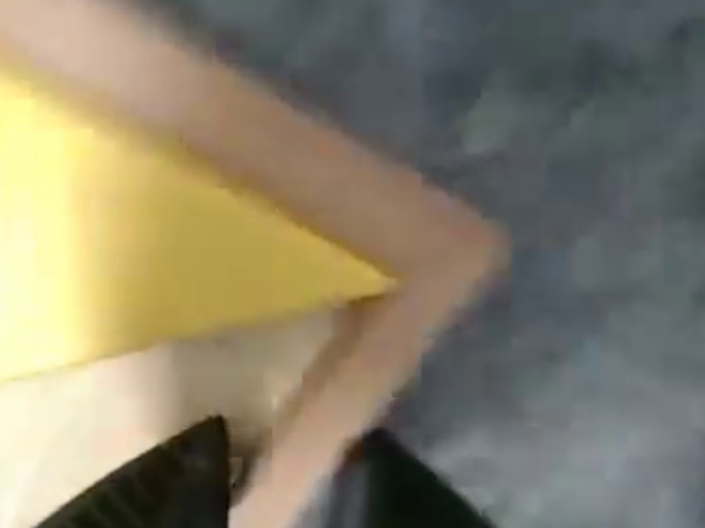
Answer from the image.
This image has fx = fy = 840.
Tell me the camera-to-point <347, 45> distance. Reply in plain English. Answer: It's 9.5 cm away.
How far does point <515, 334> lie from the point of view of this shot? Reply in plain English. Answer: Looks like 11.3 cm.
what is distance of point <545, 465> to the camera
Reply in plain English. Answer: The camera is 12.2 cm from point <545, 465>.
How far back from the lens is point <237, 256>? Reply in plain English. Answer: Somewhere near 9.9 cm.
